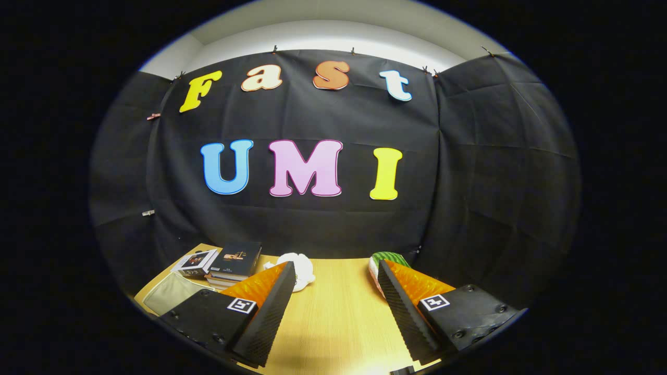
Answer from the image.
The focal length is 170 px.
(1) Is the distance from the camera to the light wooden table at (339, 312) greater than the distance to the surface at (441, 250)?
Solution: No
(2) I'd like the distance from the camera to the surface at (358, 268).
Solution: About 27.2 in
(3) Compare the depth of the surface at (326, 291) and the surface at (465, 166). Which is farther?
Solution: The surface at (465, 166)
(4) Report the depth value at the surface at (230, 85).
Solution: About 26.0 in
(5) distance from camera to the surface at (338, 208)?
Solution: About 35.5 in
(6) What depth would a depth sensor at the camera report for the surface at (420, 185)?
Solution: About 37.7 in
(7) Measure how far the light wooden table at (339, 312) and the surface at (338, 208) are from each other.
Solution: About 23.2 in
